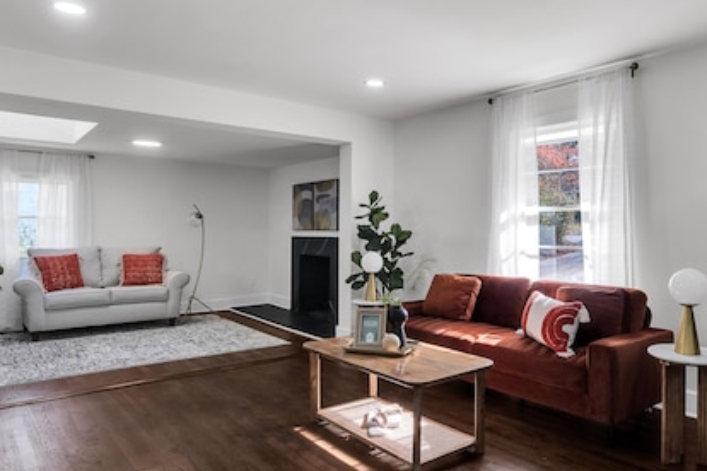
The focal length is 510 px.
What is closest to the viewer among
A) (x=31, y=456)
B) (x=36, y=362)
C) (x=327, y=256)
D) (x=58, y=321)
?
(x=31, y=456)

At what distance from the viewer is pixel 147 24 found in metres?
3.19

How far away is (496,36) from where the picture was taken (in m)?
3.11

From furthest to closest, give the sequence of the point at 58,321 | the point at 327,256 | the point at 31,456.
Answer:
the point at 327,256
the point at 58,321
the point at 31,456

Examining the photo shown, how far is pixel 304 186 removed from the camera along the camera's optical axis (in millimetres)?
7727

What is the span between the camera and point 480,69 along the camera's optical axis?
3722mm

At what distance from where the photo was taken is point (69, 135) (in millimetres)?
6546

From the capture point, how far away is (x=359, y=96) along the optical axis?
181 inches

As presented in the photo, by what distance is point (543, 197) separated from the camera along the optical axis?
401 cm

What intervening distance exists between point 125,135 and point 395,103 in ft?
9.98

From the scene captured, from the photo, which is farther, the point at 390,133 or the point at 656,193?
the point at 390,133

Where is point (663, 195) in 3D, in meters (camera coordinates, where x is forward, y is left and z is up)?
(3.18, -2.09, 0.27)

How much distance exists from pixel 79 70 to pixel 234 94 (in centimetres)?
112

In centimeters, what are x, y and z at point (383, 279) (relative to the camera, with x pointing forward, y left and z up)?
(501, -31, -43)

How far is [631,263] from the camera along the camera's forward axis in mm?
3278

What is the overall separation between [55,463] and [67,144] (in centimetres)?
476

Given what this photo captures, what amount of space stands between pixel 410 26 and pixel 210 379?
3.08m

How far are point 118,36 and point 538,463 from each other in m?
3.49

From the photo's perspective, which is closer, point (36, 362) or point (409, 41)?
point (409, 41)

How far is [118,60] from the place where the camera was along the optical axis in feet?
12.6

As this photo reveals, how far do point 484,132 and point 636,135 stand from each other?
57.8 inches

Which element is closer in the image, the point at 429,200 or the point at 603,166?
the point at 603,166

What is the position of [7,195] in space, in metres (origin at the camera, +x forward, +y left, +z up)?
(6.70, 4.04, 0.47)
